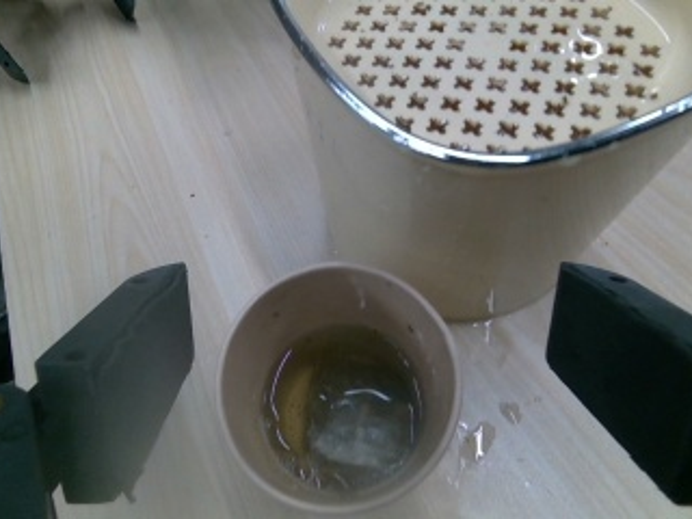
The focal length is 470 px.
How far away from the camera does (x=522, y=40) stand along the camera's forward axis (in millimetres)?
174

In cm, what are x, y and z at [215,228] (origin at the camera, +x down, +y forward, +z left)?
(-1.8, 26.6, 7.5)

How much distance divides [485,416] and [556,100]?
133 mm

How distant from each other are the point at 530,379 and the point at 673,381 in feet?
0.51

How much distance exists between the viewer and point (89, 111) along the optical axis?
320 mm

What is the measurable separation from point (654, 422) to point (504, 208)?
0.07m

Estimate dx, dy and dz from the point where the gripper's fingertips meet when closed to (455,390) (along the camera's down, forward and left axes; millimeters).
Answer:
(31, 23, -27)

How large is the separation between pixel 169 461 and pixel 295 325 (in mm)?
94

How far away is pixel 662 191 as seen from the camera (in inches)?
10.36

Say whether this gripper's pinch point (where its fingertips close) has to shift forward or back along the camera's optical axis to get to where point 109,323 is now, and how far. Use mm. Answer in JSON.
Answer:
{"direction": "back", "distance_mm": 41}

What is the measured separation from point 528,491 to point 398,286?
0.11 metres

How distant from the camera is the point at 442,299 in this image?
8.16 inches

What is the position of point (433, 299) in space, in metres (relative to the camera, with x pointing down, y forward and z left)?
(0.018, 0.209, -0.038)

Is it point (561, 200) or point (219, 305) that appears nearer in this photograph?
point (561, 200)

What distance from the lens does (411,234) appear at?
0.535 ft

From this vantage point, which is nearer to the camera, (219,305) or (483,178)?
(483,178)

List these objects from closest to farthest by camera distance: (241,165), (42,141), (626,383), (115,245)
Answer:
1. (626,383)
2. (115,245)
3. (241,165)
4. (42,141)

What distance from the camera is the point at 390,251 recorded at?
0.18m

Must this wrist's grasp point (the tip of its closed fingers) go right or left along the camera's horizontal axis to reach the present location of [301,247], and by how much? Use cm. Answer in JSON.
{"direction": "left", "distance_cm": 2.9}

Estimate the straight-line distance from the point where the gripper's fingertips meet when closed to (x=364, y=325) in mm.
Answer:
71

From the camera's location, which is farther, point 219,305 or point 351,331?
point 219,305

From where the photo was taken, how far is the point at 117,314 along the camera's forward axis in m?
0.07

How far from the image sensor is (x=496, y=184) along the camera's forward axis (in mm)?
121

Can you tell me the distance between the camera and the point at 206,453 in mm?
207

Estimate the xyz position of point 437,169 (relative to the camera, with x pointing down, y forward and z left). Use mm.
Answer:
(-23, 121, -23)

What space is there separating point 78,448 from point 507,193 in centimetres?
11.0

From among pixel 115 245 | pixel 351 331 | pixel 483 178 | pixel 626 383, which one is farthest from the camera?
pixel 115 245
